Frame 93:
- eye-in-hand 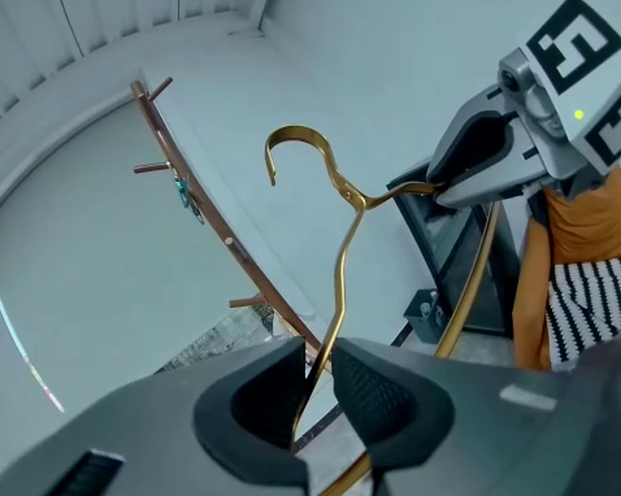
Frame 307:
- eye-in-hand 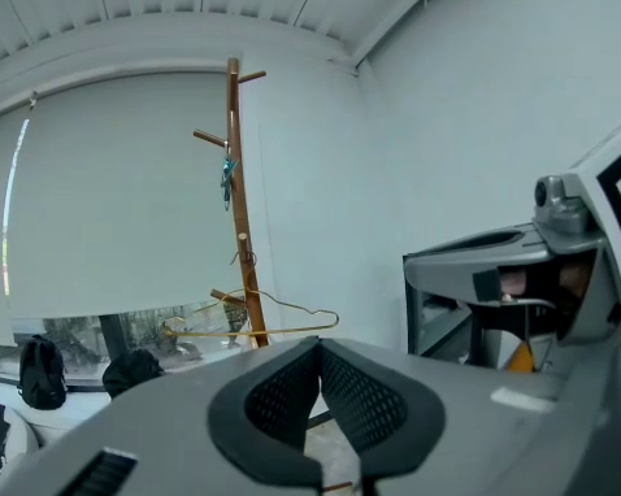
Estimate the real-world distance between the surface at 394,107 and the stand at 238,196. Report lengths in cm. 141.8 cm.
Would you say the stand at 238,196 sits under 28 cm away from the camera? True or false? False.
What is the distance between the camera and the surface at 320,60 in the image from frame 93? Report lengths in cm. 101.5 cm.
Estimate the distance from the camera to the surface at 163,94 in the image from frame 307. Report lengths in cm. 90.4 cm.
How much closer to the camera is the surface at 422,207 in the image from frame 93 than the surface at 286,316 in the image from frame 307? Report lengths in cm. 16.8 cm.
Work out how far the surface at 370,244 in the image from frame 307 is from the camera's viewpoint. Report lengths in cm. 126.6 cm.
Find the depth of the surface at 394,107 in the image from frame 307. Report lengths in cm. 117.7 cm.
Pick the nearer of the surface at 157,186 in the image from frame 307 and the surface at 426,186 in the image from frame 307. The surface at 157,186 in the image from frame 307.
